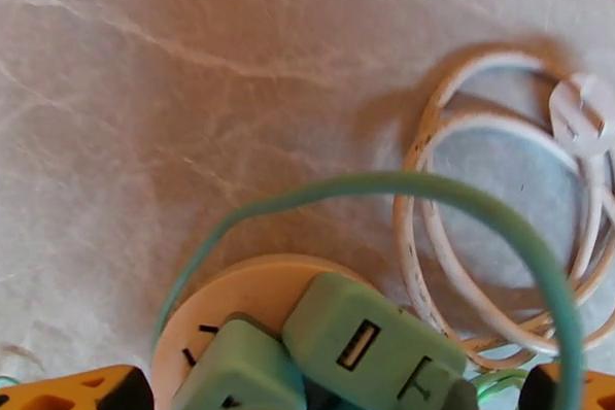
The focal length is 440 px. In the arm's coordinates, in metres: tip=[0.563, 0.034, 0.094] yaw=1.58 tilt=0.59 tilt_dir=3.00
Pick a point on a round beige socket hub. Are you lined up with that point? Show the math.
Round beige socket hub: pixel (263, 286)
Going straight down, the gripper lands at: (337, 378)
Gap right in the image ≈ -0.019 m
Gap up in the image ≈ 0.019 m
Image right, in the arm's axes = (cos(yaw), sin(yaw)) = (cos(1.58), sin(1.58)) = (-0.009, 1.000)
Image up, in the arm's axes = (-sin(yaw), cos(yaw)) = (-1.000, -0.009)
Move = gap right × image right + gap up × image up = -0.019 × (-0.009, 1.000) + 0.019 × (-1.000, -0.009) = (-0.019, -0.019) m
Target = tip + move = (0.563, 0.034) + (-0.019, -0.019) = (0.544, 0.015) m
Distance to move = √((-0.019)² + (-0.019)²) = 0.027 m
Lined up (within 0.02 m)? 0.027 ≥ 0.02, so no
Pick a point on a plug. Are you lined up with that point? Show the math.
Plug: pixel (245, 367)
Going straight down, the gripper lands at: (337, 378)
Gap right in the image ≈ -0.022 m
Gap up in the image ≈ 0.003 m
Image right, in the arm's axes = (cos(yaw), sin(yaw)) = (cos(1.58), sin(1.58)) = (-0.009, 1.000)
Image up, in the arm's axes = (-sin(yaw), cos(yaw)) = (-1.000, -0.009)
Move = gap right × image right + gap up × image up = -0.022 × (-0.009, 1.000) + 0.003 × (-1.000, -0.009) = (-0.003, -0.022) m
Target = tip + move = (0.563, 0.034) + (-0.003, -0.022) = (0.560, 0.012) m
Distance to move = √((-0.003)² + (-0.022)²) = 0.022 m
Lined up (within 0.02 m)? 0.022 ≥ 0.02, so no
